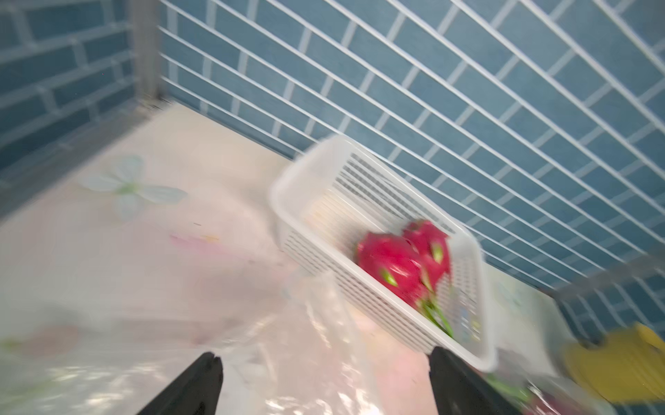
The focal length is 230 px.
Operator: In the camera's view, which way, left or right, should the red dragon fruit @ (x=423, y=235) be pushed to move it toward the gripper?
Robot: Left.
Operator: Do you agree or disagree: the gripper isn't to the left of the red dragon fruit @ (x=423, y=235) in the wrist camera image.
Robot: Disagree.
